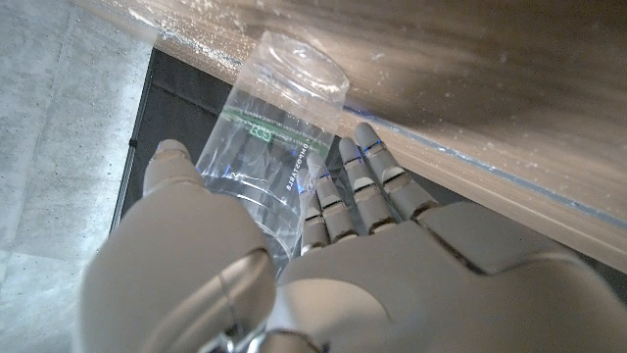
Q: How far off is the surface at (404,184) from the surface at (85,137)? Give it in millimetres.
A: Taking depth into account, the surface at (85,137) and the surface at (404,184) are 1046 millimetres apart.
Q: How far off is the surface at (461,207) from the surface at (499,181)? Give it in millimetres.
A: Taking depth into account, the surface at (499,181) and the surface at (461,207) are 153 millimetres apart.
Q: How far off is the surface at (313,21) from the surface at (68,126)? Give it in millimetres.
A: Taking depth into account, the surface at (68,126) and the surface at (313,21) are 991 millimetres apart.
